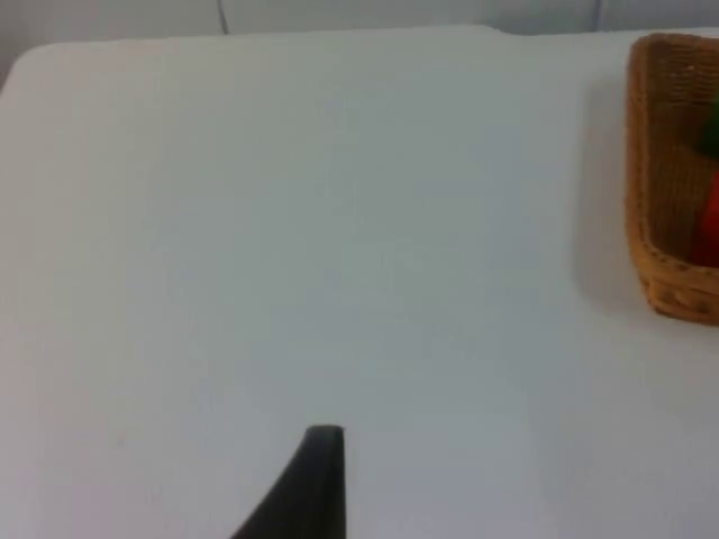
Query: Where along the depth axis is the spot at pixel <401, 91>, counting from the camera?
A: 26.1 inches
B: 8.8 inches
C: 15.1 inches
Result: A
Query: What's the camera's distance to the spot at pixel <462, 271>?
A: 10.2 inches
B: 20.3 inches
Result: B
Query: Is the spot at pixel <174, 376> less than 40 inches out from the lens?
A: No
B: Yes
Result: B
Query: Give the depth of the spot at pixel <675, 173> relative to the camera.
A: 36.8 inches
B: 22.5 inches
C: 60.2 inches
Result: B
